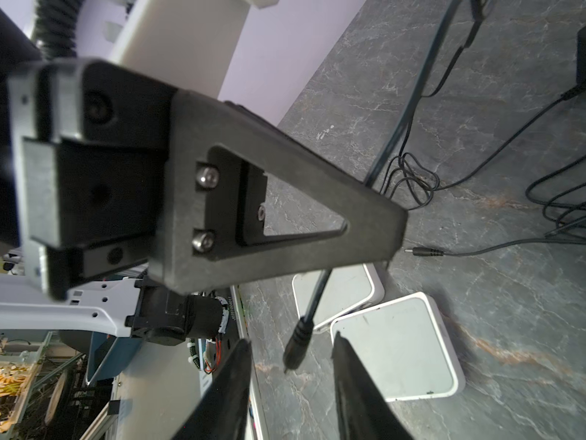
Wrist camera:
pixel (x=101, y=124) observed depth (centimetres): 6.3
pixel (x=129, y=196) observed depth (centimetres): 7.8
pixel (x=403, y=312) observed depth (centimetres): 22.0
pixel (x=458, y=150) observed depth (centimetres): 25.1
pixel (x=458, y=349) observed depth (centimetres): 20.3
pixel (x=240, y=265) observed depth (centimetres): 8.4
